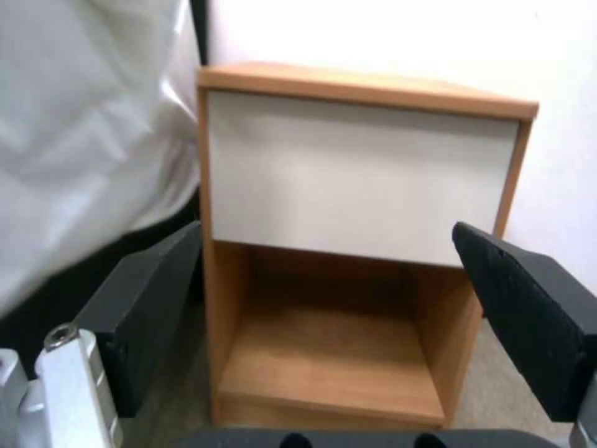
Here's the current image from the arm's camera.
Estimate how far from the lens the spot at (x=380, y=336) is. Report lengths in centimetres. Digits only.
61.3
Estimate how far from the lens the spot at (x=270, y=177) is. Report lengths in centimetres. Digits only.
37.7
Estimate how far from the lens the spot at (x=120, y=51) is. Report lengths in centimetres. Digits only.
21.1
Estimate how far from the lens the spot at (x=445, y=160) is. Report lengths in centimetres. Digits only.
35.5
Estimate how far from the lens the spot at (x=431, y=95) is. Report lengths in centimetres. Digits only.
31.9
Estimate how far from the lens the spot at (x=438, y=198) is. Report lengths in centimetres. Digits only.
37.1
Please report the distance between the lens and the spot at (x=313, y=240). Report lengths in centimetres. Digits only.
40.1
Please compute the straight-line distance between the spot at (x=120, y=51) and the spot at (x=445, y=160). Report lengths in centimetres. Digits only.
33.3
